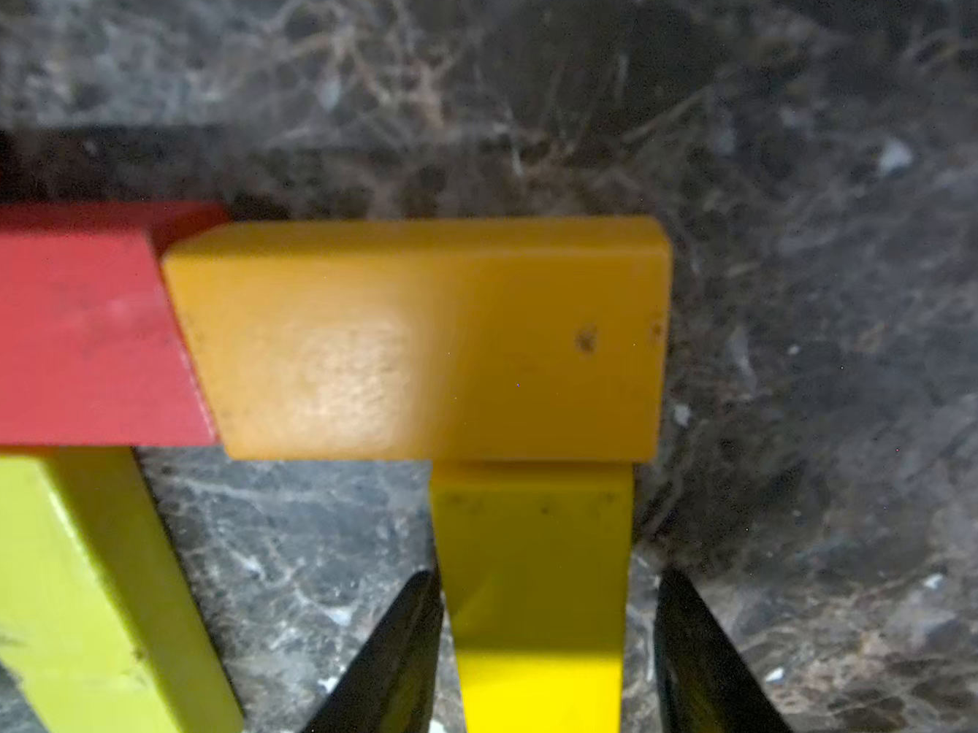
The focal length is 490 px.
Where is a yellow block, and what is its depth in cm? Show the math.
Pixel: (532, 526)
Endpoints: (447, 600), (625, 600)
Span in the image = 625 - 447 = 178 px
Real span ~ 2.9 cm
Depth = focal length * real span / span in the image = 490 * 2.9 / 178 = 8.0 cm
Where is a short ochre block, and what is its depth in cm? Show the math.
Pixel: (445, 340)
Endpoints: (186, 339), (665, 339)
Span in the image = 665 - 186 = 479 px
Real span ~ 6.2 cm
Depth = focal length * real span / span in the image = 490 * 6.2 / 479 = 6.3 cm
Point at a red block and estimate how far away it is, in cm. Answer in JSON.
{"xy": [17, 340], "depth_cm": 6.5}
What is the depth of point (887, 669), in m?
0.104
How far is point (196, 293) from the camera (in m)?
0.061
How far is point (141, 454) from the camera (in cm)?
9.1
